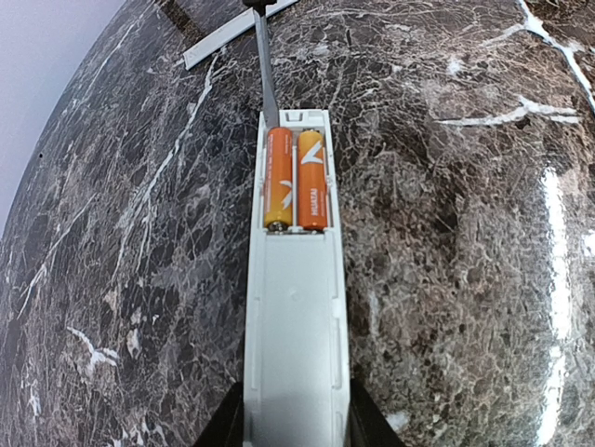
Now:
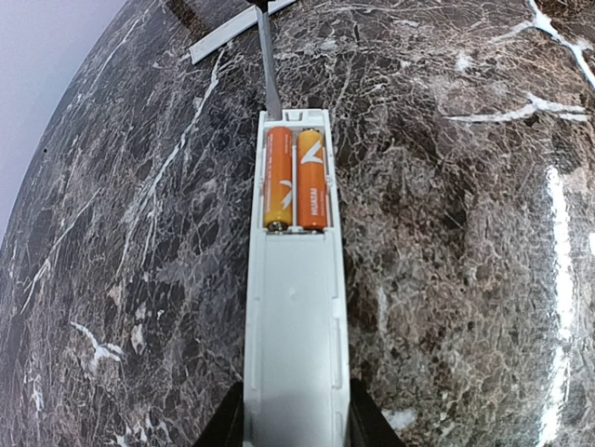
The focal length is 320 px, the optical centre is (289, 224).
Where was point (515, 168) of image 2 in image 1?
[506, 171]
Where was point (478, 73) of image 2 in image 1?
[469, 76]
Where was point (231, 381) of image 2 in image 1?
[226, 384]
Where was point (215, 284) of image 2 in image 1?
[209, 289]
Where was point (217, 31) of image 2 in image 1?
[210, 36]
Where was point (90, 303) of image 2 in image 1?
[86, 308]
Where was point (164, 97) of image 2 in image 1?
[158, 102]
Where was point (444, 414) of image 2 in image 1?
[437, 416]
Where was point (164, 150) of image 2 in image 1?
[158, 155]
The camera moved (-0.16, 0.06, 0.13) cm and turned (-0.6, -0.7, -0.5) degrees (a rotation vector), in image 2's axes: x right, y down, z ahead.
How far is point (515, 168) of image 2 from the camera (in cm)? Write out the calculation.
Match in image 1: (506, 171)
Lens distortion: too large to triangulate
Depth by eye ≈ 10.5 cm
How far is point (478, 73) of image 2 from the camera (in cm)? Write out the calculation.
Match in image 1: (469, 76)
Lens distortion: too large to triangulate
Depth by eye ≈ 12.4 cm
